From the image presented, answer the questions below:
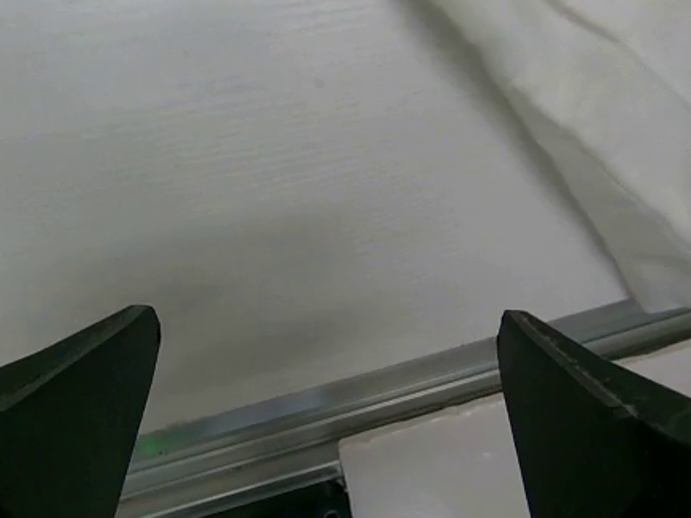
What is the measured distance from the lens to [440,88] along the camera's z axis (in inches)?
9.89

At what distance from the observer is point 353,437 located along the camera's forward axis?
29.7 cm

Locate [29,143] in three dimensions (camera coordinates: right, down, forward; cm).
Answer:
(-11.5, -4.2, 22.6)

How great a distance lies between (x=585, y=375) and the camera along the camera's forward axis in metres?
0.10

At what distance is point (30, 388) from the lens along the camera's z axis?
9.3cm

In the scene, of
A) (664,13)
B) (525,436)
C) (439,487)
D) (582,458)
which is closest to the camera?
(582,458)

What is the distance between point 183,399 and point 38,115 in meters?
0.13

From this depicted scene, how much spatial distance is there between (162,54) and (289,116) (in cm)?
5.2

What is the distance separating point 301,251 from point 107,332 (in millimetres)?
143

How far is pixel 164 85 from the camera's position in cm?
22.9

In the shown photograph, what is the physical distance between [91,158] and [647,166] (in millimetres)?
211

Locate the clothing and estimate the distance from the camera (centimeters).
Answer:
(613, 56), 22.6 centimeters

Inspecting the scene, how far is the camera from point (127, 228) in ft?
0.80

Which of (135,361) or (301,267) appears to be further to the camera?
(301,267)

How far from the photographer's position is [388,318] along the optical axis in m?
0.28

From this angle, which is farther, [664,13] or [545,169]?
[545,169]

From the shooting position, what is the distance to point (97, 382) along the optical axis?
0.12 m

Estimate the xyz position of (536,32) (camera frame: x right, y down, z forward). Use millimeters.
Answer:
(70, -83, 227)
